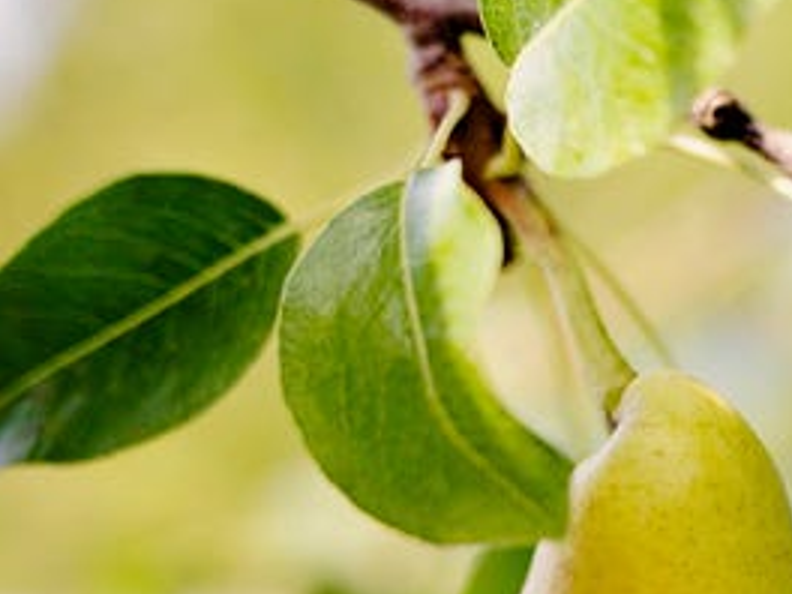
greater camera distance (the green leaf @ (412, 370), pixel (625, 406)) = pixel (625, 406)
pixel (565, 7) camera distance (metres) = 0.447
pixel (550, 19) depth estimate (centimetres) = 45.2
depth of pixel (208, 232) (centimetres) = 50.2
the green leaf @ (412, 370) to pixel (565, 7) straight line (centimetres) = 4.7
